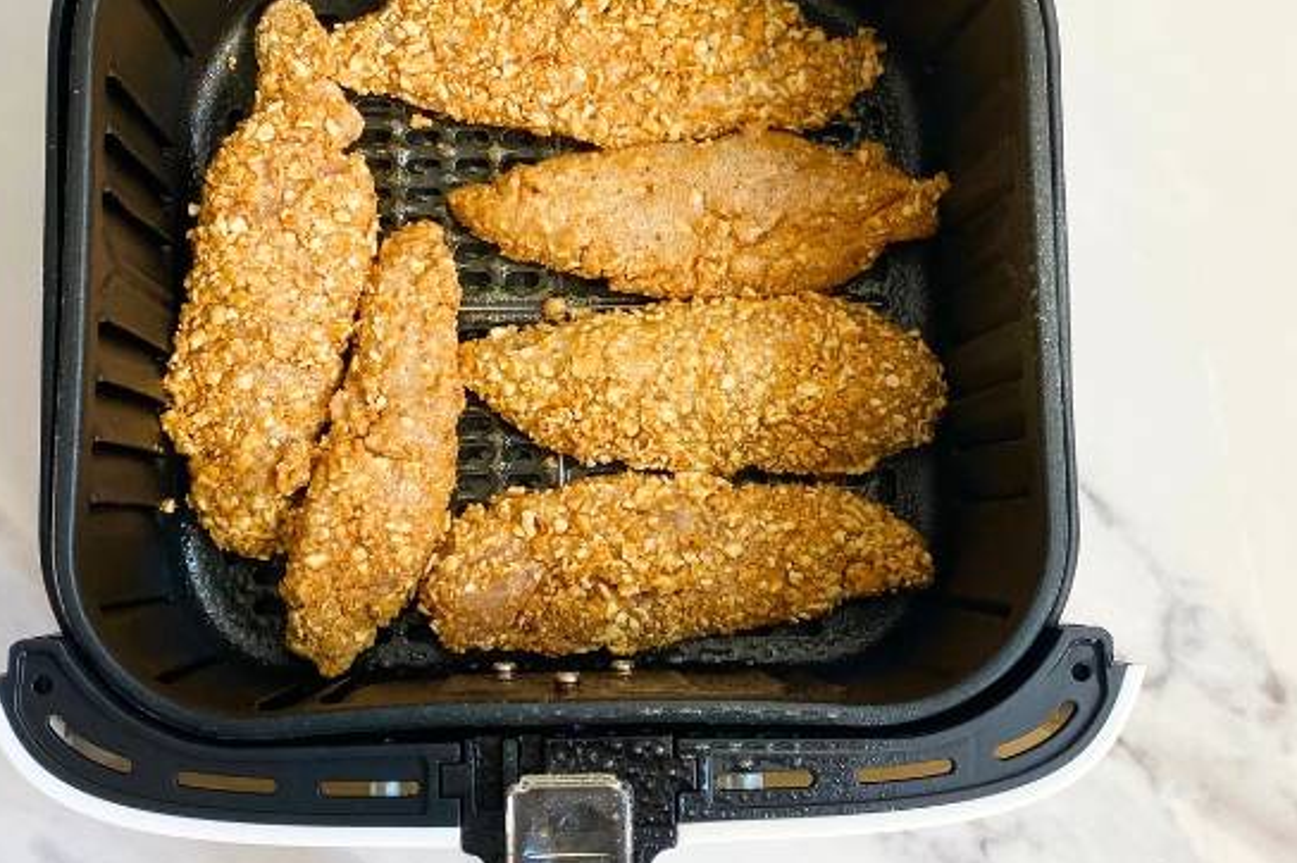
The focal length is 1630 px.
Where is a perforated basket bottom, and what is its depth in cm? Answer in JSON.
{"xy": [525, 463], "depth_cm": 45.0}
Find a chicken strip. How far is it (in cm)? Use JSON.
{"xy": [268, 292], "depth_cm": 42.7}
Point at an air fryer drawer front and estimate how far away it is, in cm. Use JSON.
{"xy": [585, 783], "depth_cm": 35.3}
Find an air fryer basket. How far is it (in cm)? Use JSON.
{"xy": [411, 704], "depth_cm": 36.7}
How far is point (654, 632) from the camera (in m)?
0.428
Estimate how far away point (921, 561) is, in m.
0.432
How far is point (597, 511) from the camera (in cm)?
43.4
